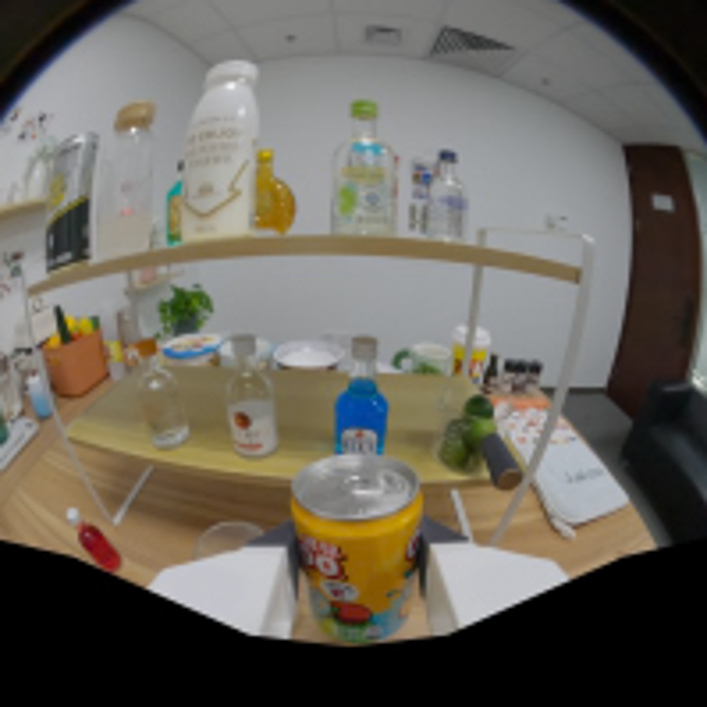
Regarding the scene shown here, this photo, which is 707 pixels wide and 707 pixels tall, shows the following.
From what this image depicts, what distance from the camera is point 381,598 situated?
96 millimetres

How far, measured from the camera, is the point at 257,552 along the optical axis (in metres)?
0.09

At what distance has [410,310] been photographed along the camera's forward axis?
2033mm

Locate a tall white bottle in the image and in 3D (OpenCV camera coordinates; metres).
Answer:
(222, 143), at (-0.081, -0.132, 0.147)

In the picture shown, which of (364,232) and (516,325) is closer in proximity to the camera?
(364,232)

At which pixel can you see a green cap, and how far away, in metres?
(364, 111), 0.151 metres

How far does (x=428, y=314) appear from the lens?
2042 millimetres

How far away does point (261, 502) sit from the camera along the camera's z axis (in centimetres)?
37.3

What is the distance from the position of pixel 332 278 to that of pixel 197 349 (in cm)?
145.4

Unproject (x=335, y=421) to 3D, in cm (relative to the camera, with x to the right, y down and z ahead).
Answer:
(-1.3, 5.1, 22.9)

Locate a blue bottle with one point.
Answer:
(360, 413)

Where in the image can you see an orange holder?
(76, 360)

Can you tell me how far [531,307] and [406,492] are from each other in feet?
7.66

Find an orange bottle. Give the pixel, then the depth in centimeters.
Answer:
[271,193], 26.1 centimeters

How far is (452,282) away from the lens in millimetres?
1959

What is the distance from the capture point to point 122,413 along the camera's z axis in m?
0.27

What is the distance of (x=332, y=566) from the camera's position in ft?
0.30

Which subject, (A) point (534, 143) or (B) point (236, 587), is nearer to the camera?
(B) point (236, 587)

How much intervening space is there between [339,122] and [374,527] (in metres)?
2.15

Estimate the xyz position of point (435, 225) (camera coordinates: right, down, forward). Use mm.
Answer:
(76, -121, 267)

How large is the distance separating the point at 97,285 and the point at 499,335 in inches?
96.04

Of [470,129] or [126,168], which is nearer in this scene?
[126,168]

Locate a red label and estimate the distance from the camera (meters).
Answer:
(250,435), 0.223 meters
